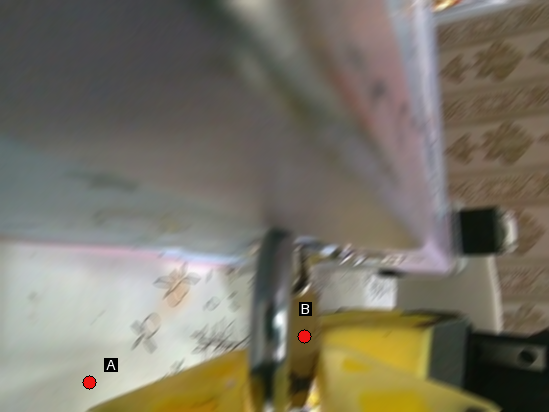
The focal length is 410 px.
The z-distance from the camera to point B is 9.0 cm.
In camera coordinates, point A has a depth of 9.0 cm.
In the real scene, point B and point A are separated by 4.9 cm, point to point.
